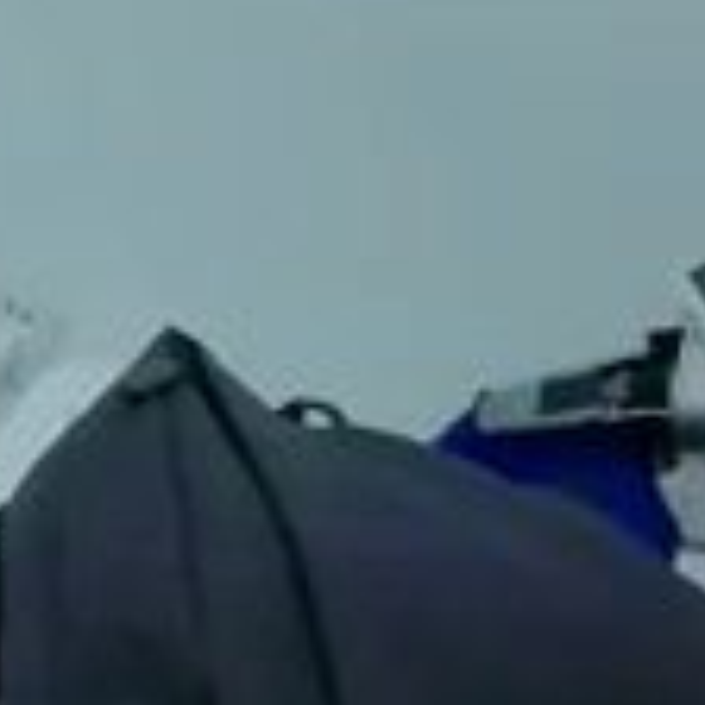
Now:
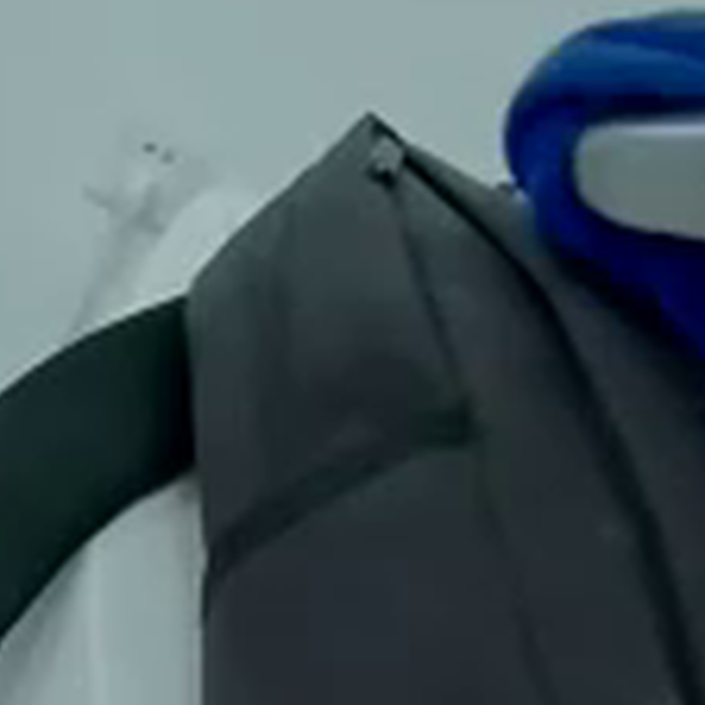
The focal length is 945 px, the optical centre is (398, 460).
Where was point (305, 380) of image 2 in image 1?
[78, 648]
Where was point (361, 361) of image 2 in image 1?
[124, 636]
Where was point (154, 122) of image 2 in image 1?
[12, 282]
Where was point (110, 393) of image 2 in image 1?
out of view
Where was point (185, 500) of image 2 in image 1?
out of view
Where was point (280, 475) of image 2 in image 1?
out of view
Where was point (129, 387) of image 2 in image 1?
out of view
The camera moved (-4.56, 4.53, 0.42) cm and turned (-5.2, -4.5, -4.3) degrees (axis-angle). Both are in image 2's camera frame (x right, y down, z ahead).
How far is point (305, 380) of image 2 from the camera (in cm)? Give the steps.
Match in image 1: (78, 648)
Lens distortion: too large to triangulate
Depth by eye ≈ 25.5 cm
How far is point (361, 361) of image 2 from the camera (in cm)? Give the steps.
Match in image 1: (124, 636)
Lens distortion: too large to triangulate
Depth by eye ≈ 24.6 cm
